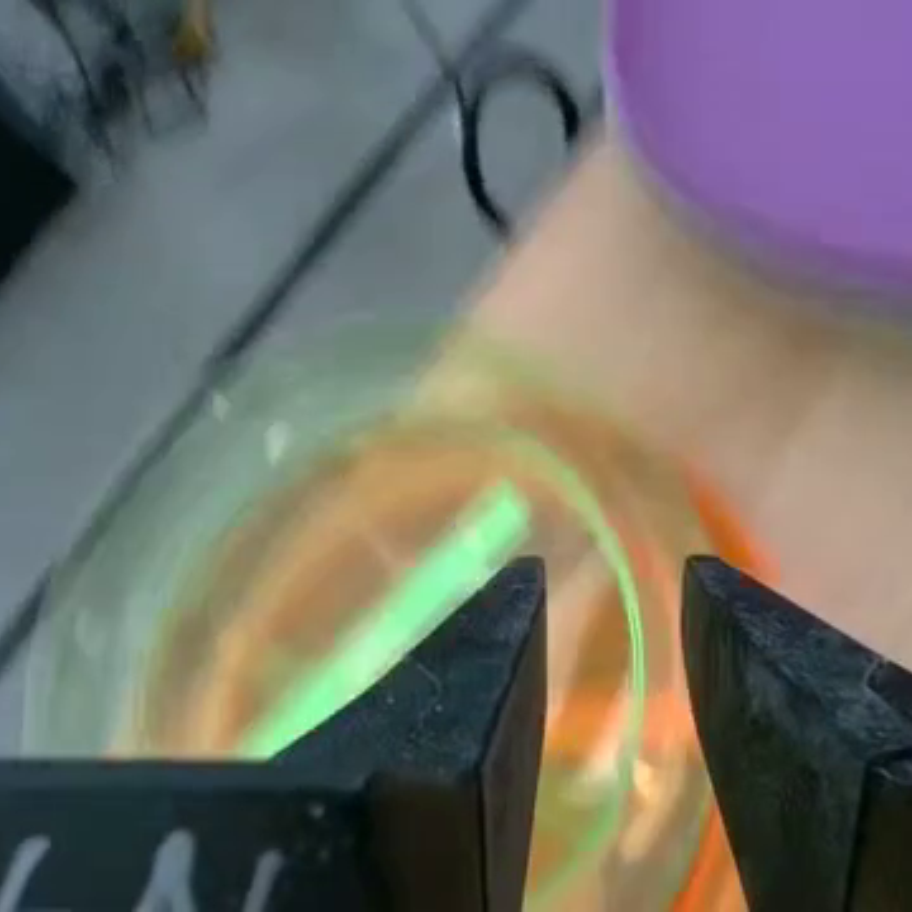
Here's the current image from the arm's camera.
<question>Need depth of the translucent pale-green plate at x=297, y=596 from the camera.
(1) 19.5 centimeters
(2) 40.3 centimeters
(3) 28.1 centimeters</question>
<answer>1</answer>
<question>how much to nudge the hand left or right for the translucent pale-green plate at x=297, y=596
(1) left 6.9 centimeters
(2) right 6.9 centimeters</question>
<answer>1</answer>
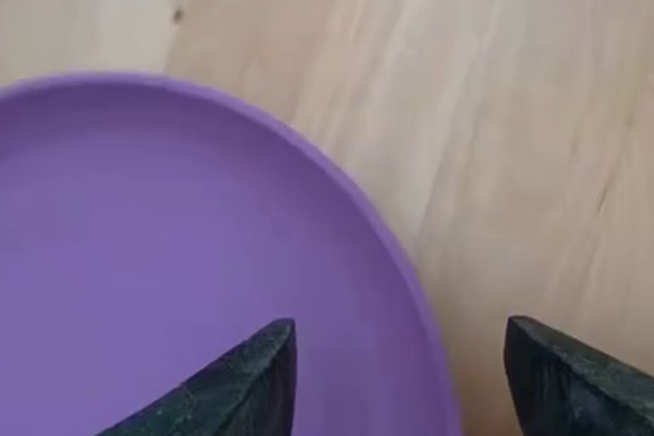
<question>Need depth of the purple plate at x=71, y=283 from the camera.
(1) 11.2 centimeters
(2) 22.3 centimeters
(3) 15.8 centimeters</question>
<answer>3</answer>
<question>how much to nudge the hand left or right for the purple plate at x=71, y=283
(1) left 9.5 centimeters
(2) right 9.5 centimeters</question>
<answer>1</answer>
